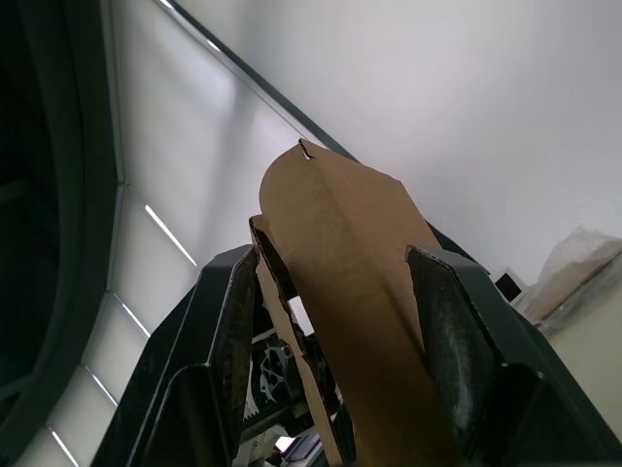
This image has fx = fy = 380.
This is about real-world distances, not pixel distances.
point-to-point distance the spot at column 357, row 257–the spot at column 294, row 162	0.031 m
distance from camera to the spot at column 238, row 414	0.074 m
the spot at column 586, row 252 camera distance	0.578 m
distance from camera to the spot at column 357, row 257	0.096 m
